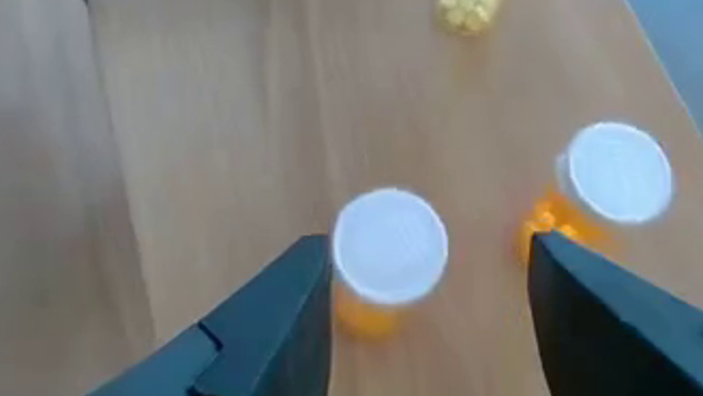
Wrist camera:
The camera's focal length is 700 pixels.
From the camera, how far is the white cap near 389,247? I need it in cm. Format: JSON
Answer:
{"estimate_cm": 15.7}
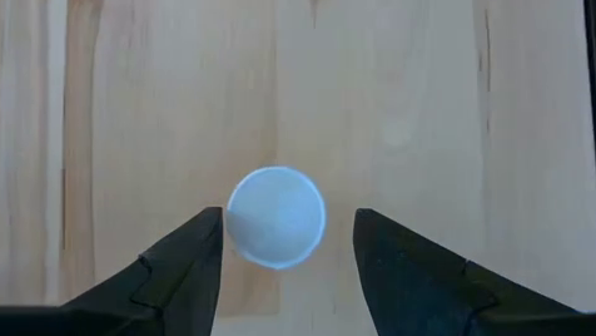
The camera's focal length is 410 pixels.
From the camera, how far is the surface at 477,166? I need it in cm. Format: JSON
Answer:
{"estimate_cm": 19.0}
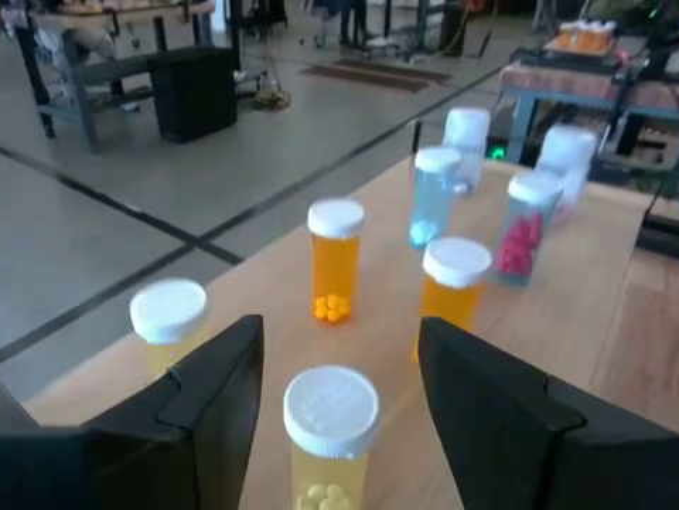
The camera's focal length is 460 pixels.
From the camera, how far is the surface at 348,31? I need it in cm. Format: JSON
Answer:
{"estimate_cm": 574.8}
